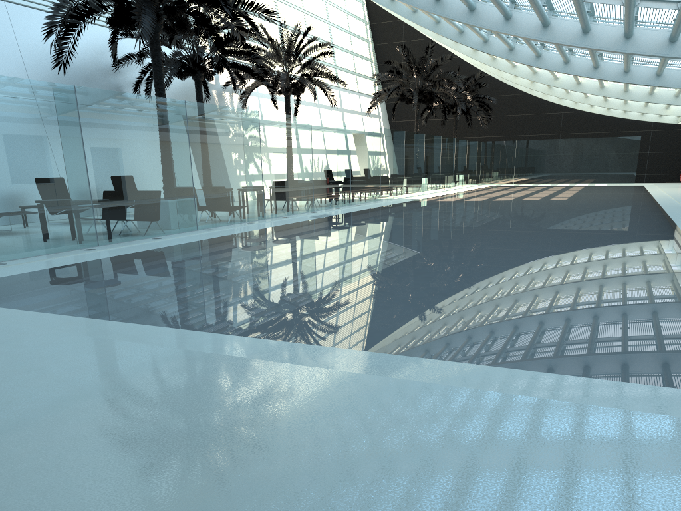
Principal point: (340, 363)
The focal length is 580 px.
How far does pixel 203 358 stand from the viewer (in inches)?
164

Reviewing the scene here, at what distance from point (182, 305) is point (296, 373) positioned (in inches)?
104

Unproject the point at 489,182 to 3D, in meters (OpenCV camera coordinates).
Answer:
(9.75, -11.85, 38.02)

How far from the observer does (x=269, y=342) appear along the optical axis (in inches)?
183

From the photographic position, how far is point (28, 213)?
9.16 metres

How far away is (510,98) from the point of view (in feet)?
122

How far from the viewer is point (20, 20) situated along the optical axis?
1599cm

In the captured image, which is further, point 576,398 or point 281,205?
point 281,205

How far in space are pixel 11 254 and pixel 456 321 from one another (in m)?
7.33

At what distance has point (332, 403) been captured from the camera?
3332 millimetres

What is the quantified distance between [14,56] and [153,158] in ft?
26.1

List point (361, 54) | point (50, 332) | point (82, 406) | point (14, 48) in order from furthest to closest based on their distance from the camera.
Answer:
1. point (361, 54)
2. point (14, 48)
3. point (50, 332)
4. point (82, 406)

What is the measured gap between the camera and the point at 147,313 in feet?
18.8

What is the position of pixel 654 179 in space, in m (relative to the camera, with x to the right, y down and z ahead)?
(19.08, -11.16, 35.27)

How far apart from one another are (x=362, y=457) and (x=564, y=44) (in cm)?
1504

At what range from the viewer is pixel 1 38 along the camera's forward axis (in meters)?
15.5

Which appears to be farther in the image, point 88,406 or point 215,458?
point 88,406

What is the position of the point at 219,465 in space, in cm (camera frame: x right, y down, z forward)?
(-55, 47, 266)

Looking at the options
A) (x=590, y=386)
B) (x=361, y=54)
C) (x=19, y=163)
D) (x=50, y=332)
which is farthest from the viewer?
(x=361, y=54)

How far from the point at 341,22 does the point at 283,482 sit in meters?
39.0

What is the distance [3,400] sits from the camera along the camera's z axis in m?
3.46

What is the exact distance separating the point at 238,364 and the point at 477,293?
3250mm

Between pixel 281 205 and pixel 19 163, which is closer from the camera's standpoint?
pixel 19 163
